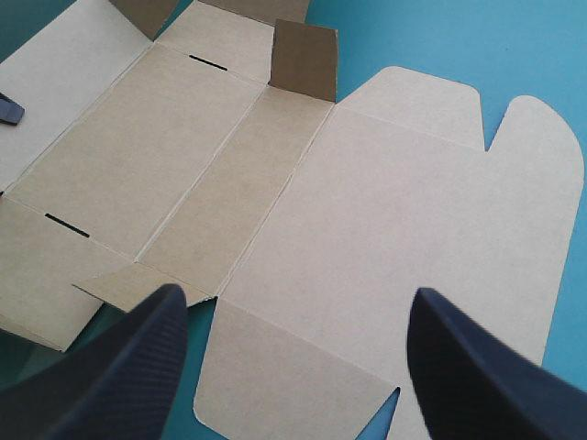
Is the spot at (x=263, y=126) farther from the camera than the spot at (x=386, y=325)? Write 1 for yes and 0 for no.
1
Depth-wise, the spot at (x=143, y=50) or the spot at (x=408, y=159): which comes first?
In this photo, of the spot at (x=143, y=50) and the spot at (x=408, y=159), the one closer to the camera is the spot at (x=408, y=159).
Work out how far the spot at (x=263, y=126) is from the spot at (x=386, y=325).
As the crow flies, the spot at (x=263, y=126) to the spot at (x=386, y=325) is 27.2 cm.
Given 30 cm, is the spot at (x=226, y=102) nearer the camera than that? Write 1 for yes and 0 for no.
0
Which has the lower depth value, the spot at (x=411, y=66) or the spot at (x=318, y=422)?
Of the spot at (x=411, y=66) and the spot at (x=318, y=422), nearest the camera position is the spot at (x=318, y=422).
